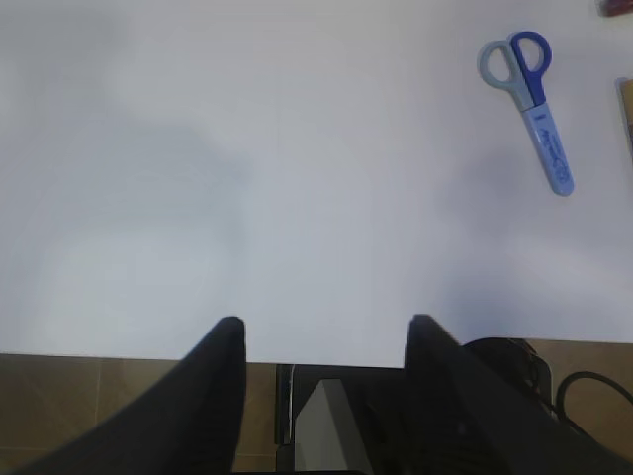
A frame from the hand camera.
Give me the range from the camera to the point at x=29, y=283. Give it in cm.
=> 32.9 centimetres
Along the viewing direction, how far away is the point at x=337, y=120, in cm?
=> 35.0 centimetres
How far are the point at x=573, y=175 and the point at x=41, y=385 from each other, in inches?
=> 43.5 inches
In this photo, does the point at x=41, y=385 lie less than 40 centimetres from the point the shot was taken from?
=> no
